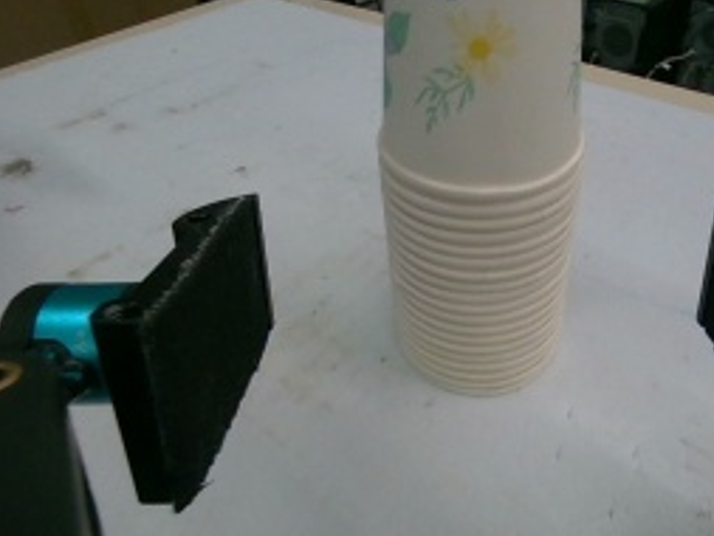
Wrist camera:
From the lens, point (630, 128) is about 16 inches away.
Comparing point (60, 218) with point (165, 359), the object at greater depth is point (60, 218).
By my estimate, point (167, 4) is 77 inches from the camera.
